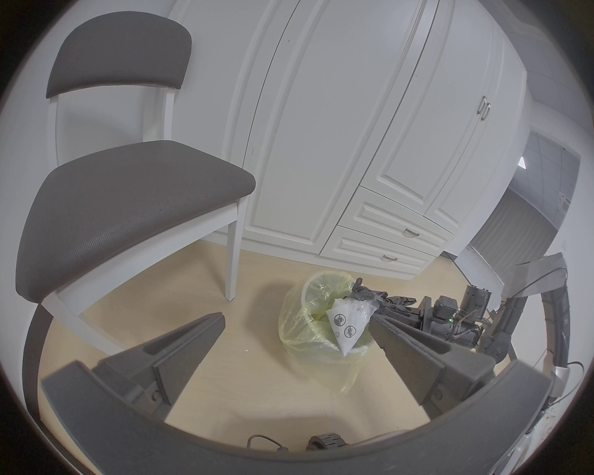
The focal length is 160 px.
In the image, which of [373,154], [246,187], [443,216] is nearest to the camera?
[246,187]

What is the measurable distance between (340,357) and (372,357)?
1.240 feet

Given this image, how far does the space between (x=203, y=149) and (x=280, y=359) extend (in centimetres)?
70.3

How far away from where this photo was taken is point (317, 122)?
40.5 centimetres

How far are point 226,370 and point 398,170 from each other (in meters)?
0.855

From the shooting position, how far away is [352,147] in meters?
0.452

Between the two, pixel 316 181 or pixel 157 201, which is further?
pixel 316 181

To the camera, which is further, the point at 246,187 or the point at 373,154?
the point at 373,154

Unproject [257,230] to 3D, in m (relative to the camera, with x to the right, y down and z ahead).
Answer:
(-0.162, -0.034, 0.647)

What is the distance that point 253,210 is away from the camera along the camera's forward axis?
58.6 centimetres

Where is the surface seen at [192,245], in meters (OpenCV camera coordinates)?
(-0.465, 0.029, 0.634)

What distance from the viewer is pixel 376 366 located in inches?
18.60

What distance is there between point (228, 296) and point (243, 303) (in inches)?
2.38

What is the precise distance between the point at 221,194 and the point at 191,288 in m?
0.456

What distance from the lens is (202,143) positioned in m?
0.413

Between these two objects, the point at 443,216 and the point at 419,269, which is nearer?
the point at 443,216

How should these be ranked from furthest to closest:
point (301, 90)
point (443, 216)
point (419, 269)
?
point (419, 269) > point (443, 216) > point (301, 90)

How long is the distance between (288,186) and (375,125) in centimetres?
34.9

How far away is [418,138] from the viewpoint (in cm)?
42.1

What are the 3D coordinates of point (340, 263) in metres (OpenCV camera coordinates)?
(0.225, 0.133, 0.817)

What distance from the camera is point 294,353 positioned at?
12.12 inches

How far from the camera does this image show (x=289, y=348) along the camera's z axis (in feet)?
1.022

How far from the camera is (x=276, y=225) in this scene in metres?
0.639
